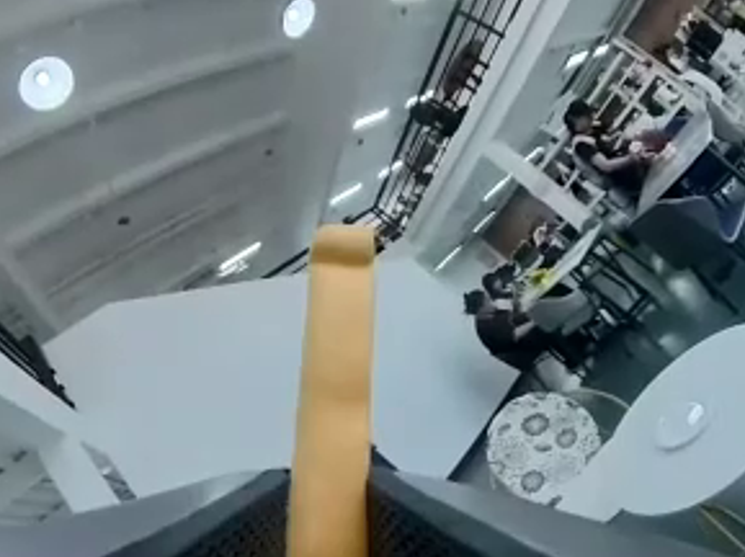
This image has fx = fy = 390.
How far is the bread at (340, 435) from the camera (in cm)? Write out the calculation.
Actual size: about 2.1 cm
Edge pixels: (294, 435), (368, 435)
Size in pixels = 368 - 294 = 74 px
Depth = focal length * actual size / size in pixels = 390 * 2.1 / 74 = 11.1 cm
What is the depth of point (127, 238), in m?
5.659
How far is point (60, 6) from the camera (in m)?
2.970
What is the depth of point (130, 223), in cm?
552.3
